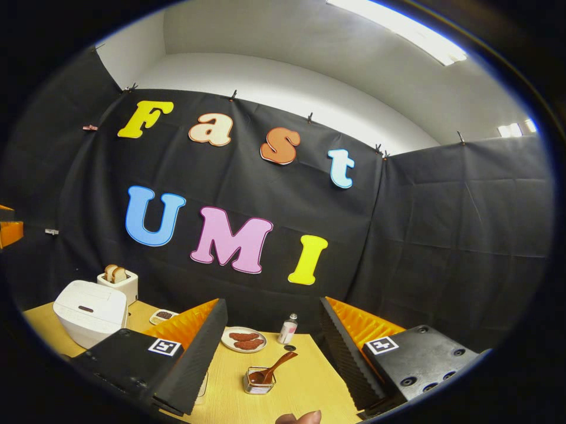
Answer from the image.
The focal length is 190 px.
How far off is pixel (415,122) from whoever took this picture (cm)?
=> 164.0
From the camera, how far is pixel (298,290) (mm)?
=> 926
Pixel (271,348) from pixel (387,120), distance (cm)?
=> 230.0
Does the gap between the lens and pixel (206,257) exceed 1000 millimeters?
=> Nope.
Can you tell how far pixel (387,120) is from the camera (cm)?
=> 154.7
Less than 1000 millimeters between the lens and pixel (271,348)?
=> Yep.
